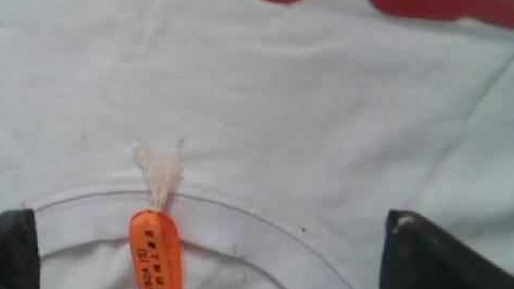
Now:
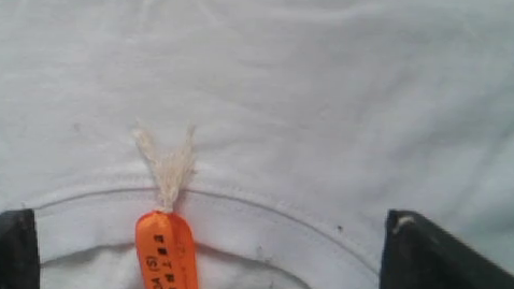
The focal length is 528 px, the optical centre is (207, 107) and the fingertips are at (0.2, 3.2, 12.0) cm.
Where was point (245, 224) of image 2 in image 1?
[223, 224]
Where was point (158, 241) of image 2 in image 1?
[148, 236]
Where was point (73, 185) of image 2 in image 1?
[78, 186]
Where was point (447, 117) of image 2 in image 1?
[396, 138]
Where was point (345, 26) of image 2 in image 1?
[312, 59]
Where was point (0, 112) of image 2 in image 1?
[18, 122]
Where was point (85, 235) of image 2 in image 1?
[86, 230]
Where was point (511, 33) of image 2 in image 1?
[448, 69]
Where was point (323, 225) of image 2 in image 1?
[289, 227]
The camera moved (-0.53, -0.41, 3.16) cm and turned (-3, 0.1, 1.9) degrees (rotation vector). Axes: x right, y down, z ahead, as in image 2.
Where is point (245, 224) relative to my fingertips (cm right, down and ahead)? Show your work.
In image 1: (223, 224)
Lens distortion: small
With the camera's turn undone = (223, 224) rotated by (3, -0.1, -1.9) degrees = (225, 195)
Disparity in y = 195 - 224 = -29 px
Pixels from centre = 195 - 107 = 88 px
Depth = (focal length × move down - pixels from centre × move ahead) / disparity = (528 × (-0.41) - 88 × 3.16) / (-29) = (-216.48 - 278.08) / (-29) = -494.56 / (-29) = 17.1 cm
Right of the camera = (x - centre x) × depth / focal length = (245 - 207) × 17.1 / 528 = 1.2 cm
Down from the camera = (y - centre y) × depth / focal length = (224 - 107) × 17.1 / 528 = 3.8 cm
From the fingertips = (right, down, depth) - fingertips = (1.2, 3.8, 17.1) - (0.2, 3.2, 12.0) = (1.0, 0.6, 5.1) cm
Between the fingers? no
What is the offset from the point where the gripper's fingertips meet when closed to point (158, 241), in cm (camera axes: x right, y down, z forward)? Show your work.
In image 1: (148, 236)
Lens distortion: small
With the camera's turn undone = (148, 236) rotated by (3, -0.1, -1.9) degrees = (152, 209)
Disparity in y = 209 - 241 = -32 px
Pixels from centre = 209 - 107 = 102 px
Depth = (focal length × move down - pixels from centre × move ahead) / disparity = (528 × (-0.41) - 102 × 3.16) / (-32) = (-216.48 - 322.32) / (-32) = -538.8 / (-32) = 16.8 cm
Right of the camera = (x - centre x) × depth / focal length = (158 - 207) × 16.8 / 528 = -1.6 cm
Down from the camera = (y - centre y) × depth / focal length = (241 - 107) × 16.8 / 528 = 4.3 cm
From the fingertips = (right, down, depth) - fingertips = (-1.6, 4.3, 16.8) - (0.2, 3.2, 12.0) = (-1.8, 1.1, 4.8) cm
Between the fingers? no
